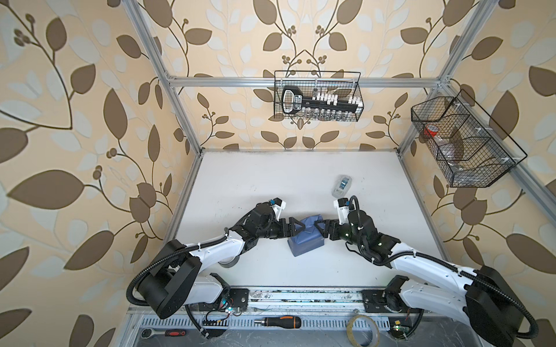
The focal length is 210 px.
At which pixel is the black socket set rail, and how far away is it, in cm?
(319, 104), 85.5 cm
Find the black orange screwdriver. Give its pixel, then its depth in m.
(294, 322), 0.689 m
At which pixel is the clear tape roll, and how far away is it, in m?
(350, 324), 0.717 m
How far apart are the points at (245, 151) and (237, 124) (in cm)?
16.5
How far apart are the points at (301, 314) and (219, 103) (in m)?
0.956
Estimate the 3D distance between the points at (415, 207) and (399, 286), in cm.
48.3
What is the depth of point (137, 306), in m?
0.746
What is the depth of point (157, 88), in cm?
89.7
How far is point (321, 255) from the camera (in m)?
0.862
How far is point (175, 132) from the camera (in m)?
1.041
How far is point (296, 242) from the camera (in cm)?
75.8
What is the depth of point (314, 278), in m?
0.799
